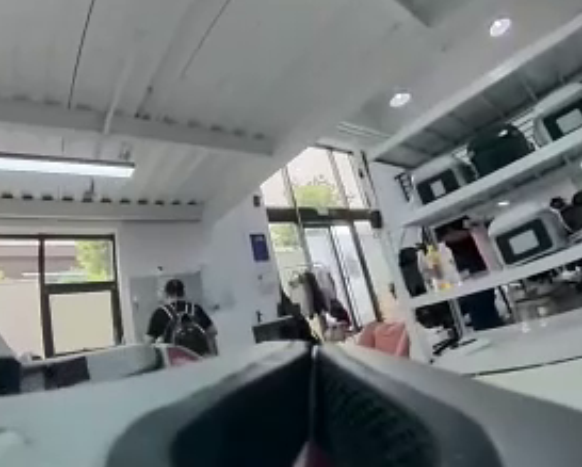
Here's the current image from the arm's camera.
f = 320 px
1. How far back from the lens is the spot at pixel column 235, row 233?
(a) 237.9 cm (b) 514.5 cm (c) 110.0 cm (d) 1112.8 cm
b
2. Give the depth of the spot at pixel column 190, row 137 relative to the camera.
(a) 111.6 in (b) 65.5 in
a
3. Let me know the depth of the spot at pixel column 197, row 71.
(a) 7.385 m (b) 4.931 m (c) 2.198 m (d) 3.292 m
c
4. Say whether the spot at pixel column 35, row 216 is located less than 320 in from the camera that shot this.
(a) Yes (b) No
a
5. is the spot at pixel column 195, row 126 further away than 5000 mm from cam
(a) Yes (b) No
b
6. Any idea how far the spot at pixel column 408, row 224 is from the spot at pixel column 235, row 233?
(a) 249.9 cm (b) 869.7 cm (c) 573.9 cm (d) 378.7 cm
d
